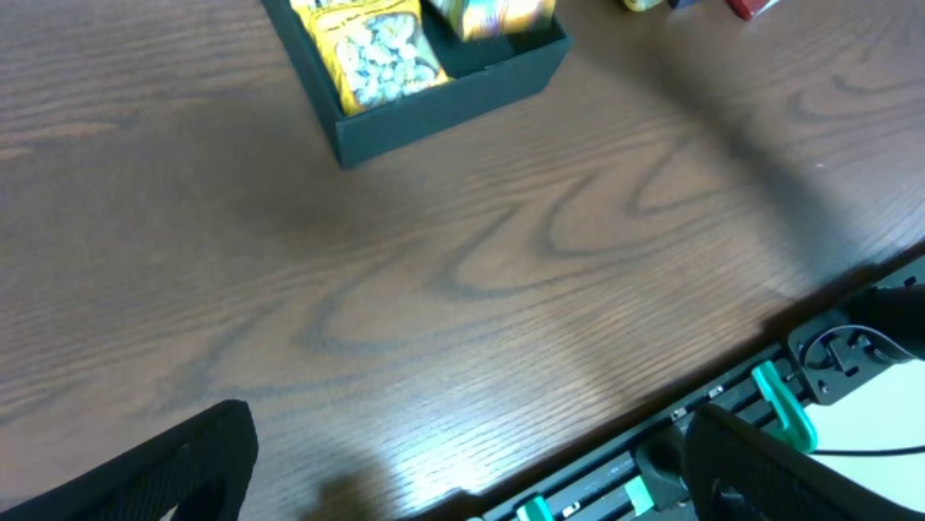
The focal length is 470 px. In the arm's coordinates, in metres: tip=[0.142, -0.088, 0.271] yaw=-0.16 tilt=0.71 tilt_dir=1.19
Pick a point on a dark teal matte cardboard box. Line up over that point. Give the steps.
Dark teal matte cardboard box: pixel (499, 70)
Where the gripper would land: (395, 387)
Gap right in the image ≈ 0.065 m
Gap up in the image ≈ 0.239 m
Image right, in the arm's axes = (cos(yaw), sin(yaw)) = (cos(-0.16), sin(-0.16)) = (0.987, -0.159)
Image up, in the arm's axes = (-sin(yaw), cos(yaw)) = (0.159, 0.987)
Move = gap right × image right + gap up × image up = 0.065 × (0.987, -0.159) + 0.239 × (0.159, 0.987) = (0.102, 0.226) m
New position = tip + move = (0.142, -0.088) + (0.102, 0.226) = (0.244, 0.138) m
Distance to move = √(0.102² + 0.226²) = 0.248 m
Lined up already (within 0.02 m)? 0.248 ≥ 0.02, so no
